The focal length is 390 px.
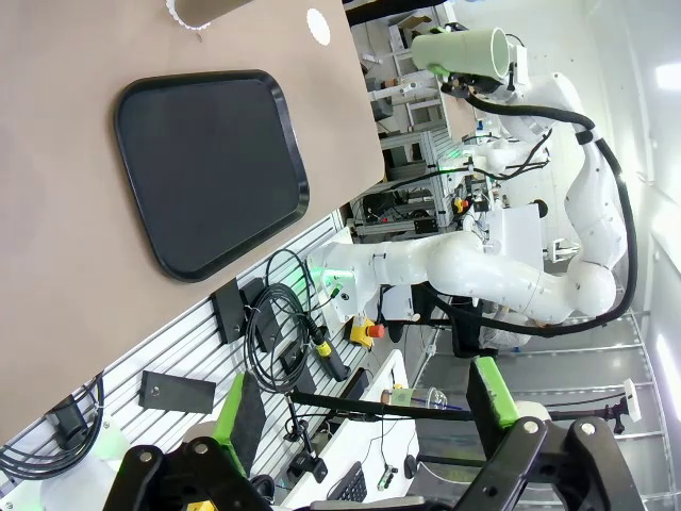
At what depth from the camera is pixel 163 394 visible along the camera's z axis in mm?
554

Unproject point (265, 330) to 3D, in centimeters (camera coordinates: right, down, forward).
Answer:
(-15.0, 15.0, 78.5)

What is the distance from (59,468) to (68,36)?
1.738ft

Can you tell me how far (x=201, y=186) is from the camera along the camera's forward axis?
1.611 ft

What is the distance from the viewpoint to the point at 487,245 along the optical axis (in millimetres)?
2373

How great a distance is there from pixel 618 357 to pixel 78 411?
437.7 centimetres

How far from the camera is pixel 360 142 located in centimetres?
92.5

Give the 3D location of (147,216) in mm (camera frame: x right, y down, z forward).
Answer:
(-221, -48, 410)

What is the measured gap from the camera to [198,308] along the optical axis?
0.66m

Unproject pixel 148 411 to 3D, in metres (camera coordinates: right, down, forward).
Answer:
(-0.303, 0.245, 0.534)

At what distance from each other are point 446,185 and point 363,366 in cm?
150.7

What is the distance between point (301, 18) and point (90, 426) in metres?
0.85

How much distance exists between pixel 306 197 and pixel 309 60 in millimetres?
308

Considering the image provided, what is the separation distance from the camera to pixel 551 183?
168.20 inches

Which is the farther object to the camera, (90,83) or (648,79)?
(648,79)

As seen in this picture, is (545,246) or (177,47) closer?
(177,47)

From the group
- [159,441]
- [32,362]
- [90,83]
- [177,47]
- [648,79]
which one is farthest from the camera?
[648,79]

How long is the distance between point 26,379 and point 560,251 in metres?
3.45

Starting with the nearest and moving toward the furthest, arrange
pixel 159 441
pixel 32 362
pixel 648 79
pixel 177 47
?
pixel 32 362 < pixel 177 47 < pixel 159 441 < pixel 648 79

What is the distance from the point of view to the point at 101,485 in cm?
40.5

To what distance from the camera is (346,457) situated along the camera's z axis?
36.67 inches

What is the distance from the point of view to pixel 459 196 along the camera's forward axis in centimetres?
252.4

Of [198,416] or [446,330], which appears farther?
[446,330]
